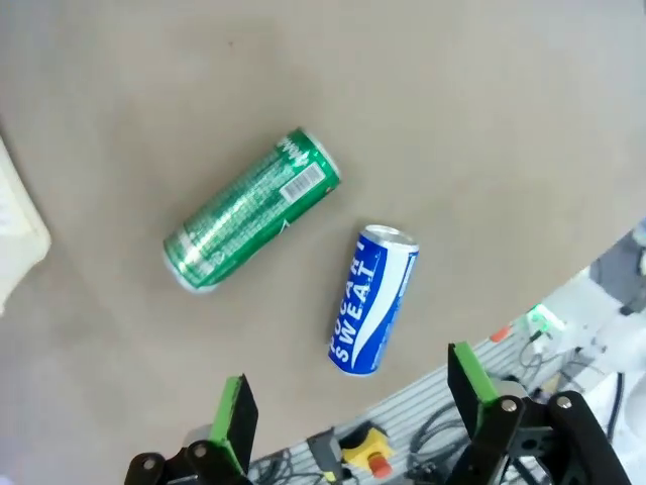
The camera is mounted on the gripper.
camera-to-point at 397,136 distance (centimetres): 29.7
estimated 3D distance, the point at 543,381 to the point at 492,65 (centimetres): 85.6
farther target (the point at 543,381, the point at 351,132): point at 543,381
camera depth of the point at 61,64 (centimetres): 19.3
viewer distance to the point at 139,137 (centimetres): 23.7
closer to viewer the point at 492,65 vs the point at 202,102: point at 202,102
